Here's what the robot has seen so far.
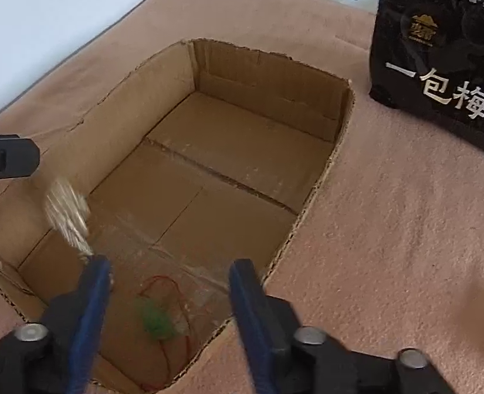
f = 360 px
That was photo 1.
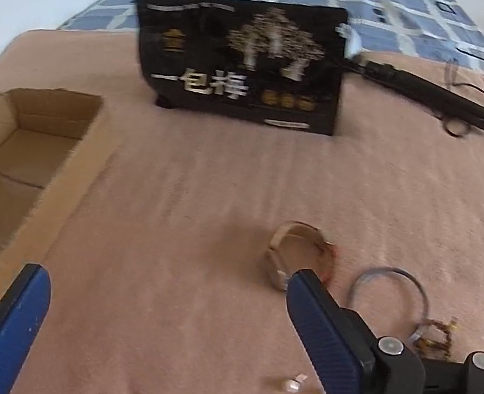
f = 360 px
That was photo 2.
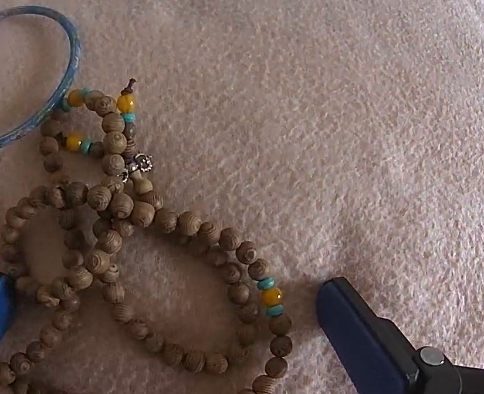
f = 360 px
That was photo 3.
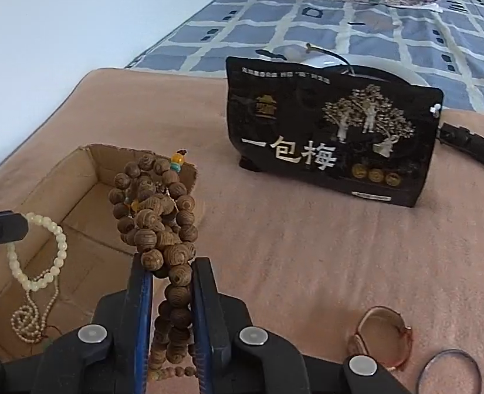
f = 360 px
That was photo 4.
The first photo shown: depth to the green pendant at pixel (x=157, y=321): 0.217 meters
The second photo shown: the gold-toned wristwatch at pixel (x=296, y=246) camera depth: 0.304 meters
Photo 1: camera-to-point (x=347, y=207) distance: 0.274 meters
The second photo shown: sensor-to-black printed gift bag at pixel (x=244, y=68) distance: 0.374 meters
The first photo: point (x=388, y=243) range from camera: 0.254 meters
